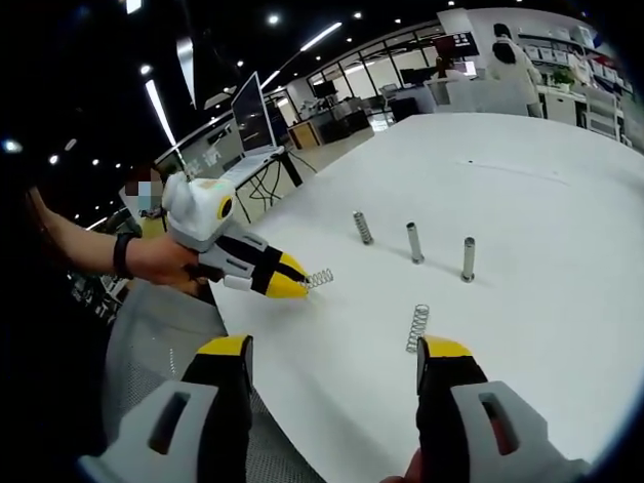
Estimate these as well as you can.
Query: Estimate the extra distance from the camera to the surface at (275,94) compared with the surface at (216,295). In cm, please. A rough figure will do.
Result: 460 centimeters
Query: Relative to the camera, is the surface at (477,93) nearer than the surface at (319,329)? Return a boolean.
Result: False
Query: What's the spatial distance between the surface at (275,94) and the surface at (397,315) in cm? A rough figure will do.
Result: 654 centimeters
Query: I'd like the distance from the camera to the surface at (397,315). In cm, please. A rough figure will do.
Result: 22 centimeters
Query: What's the length of the vector from the surface at (300,65) to the surface at (319,329) in cm? A rough figure will do.
Result: 672 centimeters
